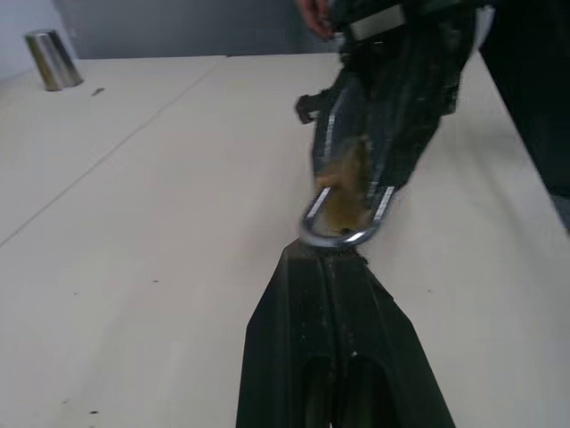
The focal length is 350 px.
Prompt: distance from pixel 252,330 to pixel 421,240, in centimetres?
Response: 16.6 centimetres

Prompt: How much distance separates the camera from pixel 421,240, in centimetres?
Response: 20.7 centimetres

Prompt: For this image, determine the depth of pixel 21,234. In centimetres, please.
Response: 25.8 centimetres

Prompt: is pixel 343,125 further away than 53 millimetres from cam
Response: yes

